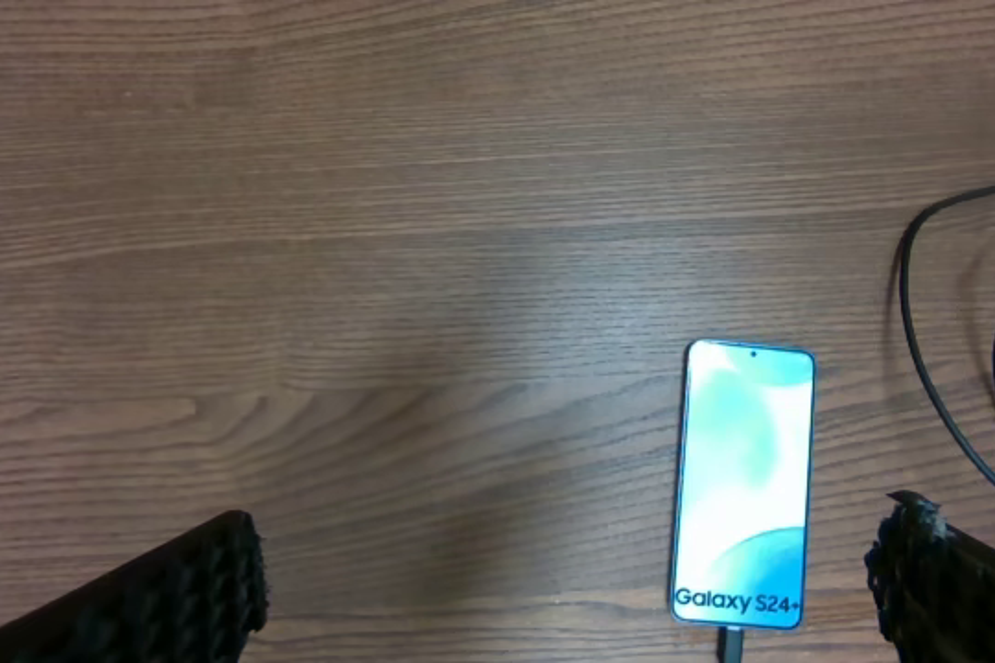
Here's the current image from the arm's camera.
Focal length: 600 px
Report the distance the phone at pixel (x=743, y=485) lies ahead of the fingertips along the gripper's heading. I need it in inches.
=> Roughly 7.8 in ahead of the tips.
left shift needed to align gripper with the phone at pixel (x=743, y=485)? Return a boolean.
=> False
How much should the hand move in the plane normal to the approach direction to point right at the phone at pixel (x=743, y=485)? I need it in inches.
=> It's 4.3 in right and 6.1 in down.
